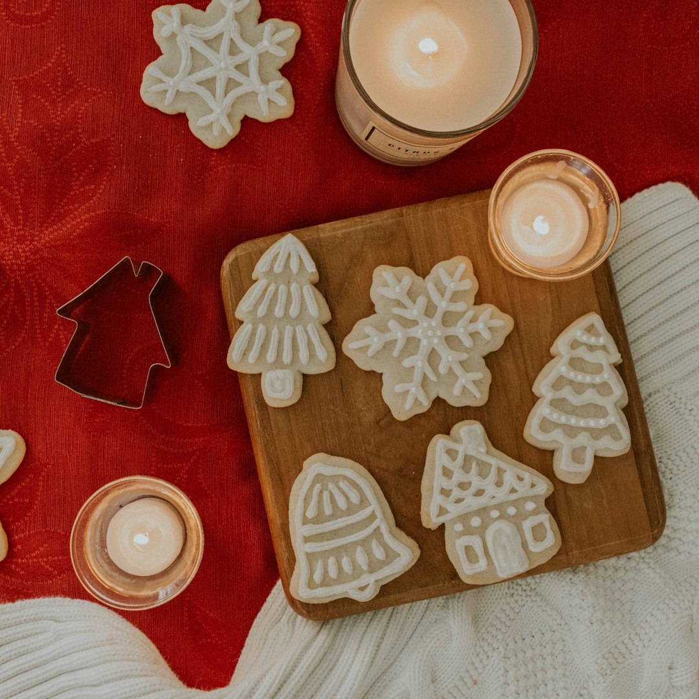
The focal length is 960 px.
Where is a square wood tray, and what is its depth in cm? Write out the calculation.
Pixel: (402, 446)
Endpoints: (224, 261), (657, 538)
Size in pixels = √((657 - 224)² + (538 - 261)²) = 514 px
Actual size ≈ 24.2 cm
Depth = focal length × actual size / size in pixels = 960 × 24.2 / 514 = 45.2 cm
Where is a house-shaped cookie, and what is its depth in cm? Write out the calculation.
Pixel: (486, 507)
Endpoints: (441, 435), (526, 569)
Size in pixels = √((526 - 441)² + (569 - 435)²) = 159 px
Actual size ≈ 7.4 cm
Depth = focal length × actual size / size in pixels = 960 × 7.4 / 159 = 44.7 cm
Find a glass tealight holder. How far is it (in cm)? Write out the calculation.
Pixel: (108, 571)
Endpoints: (112, 606), (153, 477)
Size in pixels = √((153 - 112)² + (606 - 477)²) = 135 px
Actual size ≈ 6.4 cm
Depth = focal length × actual size / size in pixels = 960 × 6.4 / 135 = 45.5 cm
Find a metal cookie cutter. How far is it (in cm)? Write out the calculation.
Pixel: (86, 327)
Endpoints: (86, 397), (129, 257)
Size in pixels = √((129 - 86)² + (397 - 257)²) = 146 px
Actual size ≈ 7.0 cm
Depth = focal length × actual size / size in pixels = 960 × 7.0 / 146 = 46.0 cm
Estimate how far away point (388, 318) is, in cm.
44.9
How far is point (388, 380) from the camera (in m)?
0.449
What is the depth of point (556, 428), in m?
0.451
